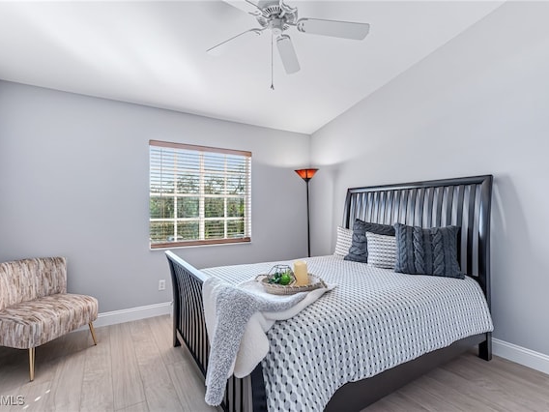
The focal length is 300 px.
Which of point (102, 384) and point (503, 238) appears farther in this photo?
point (503, 238)

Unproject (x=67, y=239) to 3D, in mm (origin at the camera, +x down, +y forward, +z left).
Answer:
(338, 2955, 2105)

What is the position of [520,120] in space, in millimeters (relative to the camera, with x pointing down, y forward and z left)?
(-695, 2469, -1995)

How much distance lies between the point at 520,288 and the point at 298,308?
6.88 ft

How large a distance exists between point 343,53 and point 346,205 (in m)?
1.81

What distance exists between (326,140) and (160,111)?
233 cm

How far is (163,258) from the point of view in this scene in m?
3.49

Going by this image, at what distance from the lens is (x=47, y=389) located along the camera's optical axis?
79.3 inches

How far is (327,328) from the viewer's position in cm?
154

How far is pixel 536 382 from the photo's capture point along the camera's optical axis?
2.20 m

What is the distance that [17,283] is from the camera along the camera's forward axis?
8.13ft

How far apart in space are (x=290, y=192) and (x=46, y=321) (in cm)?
321

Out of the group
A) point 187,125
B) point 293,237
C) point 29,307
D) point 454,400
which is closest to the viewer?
point 454,400

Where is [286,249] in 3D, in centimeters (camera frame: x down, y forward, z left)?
(65, 448, -18)

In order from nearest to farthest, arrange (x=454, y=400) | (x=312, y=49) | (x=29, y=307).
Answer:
(x=454, y=400) < (x=29, y=307) < (x=312, y=49)

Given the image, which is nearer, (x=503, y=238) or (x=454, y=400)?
(x=454, y=400)

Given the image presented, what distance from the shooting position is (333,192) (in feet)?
14.1

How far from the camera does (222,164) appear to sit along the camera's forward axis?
3969mm

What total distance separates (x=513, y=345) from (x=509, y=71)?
7.49 ft

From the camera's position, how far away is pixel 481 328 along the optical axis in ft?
7.72

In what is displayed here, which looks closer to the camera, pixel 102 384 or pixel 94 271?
pixel 102 384

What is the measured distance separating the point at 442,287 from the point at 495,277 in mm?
789

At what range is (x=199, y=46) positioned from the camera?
257cm
